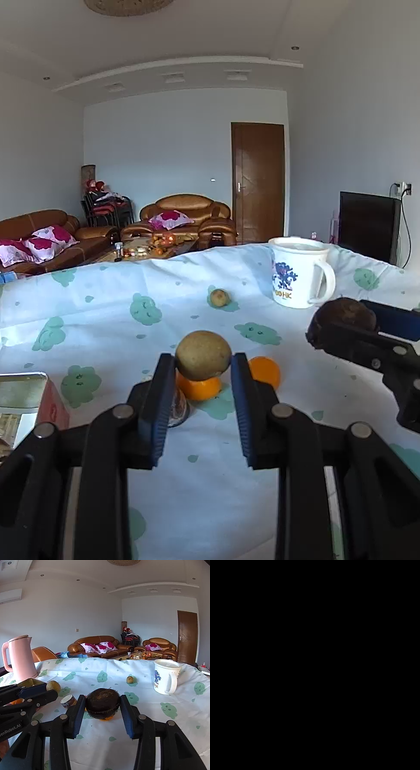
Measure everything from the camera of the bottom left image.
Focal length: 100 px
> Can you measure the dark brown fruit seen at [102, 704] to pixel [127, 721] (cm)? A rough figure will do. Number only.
3
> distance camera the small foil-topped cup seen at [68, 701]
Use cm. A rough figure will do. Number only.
21
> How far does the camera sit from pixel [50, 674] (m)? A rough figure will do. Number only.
0.46
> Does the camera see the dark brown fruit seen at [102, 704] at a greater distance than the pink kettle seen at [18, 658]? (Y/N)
N
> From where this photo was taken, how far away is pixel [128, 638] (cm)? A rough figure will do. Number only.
397
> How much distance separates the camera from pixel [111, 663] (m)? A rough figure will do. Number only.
0.44
